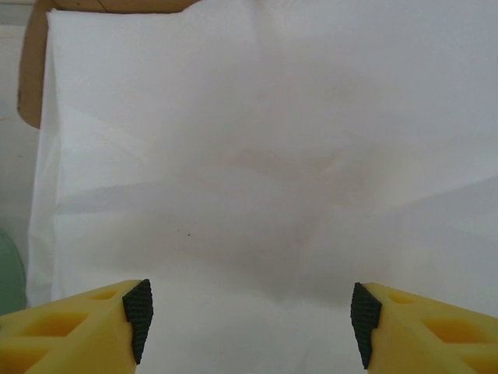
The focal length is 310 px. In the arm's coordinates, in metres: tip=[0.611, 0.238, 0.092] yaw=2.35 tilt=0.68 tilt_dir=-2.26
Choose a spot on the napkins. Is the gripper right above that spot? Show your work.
Napkins: pixel (257, 171)
Where the gripper would land: (256, 287)
Offset right in the picture ≈ 0.001 m
Offset up in the picture ≈ 0.045 m
Picture right, in the arm's axes = (cos(yaw), sin(yaw)) = (cos(2.35), sin(2.35)) = (-0.703, 0.711)
Picture up, in the arm's axes = (-sin(yaw), cos(yaw)) = (-0.711, -0.703)
Move = offset right × picture right + offset up × picture up = 0.001 × (-0.703, 0.711) + 0.045 × (-0.711, -0.703) = (-0.033, -0.031) m
New position = tip + move = (0.611, 0.238) + (-0.033, -0.031) = (0.578, 0.207) m
Length of the move = √((-0.033)² + (-0.031)²) = 0.045 m
Lined up (within 0.02 m)? 0.045 ≥ 0.02, so no
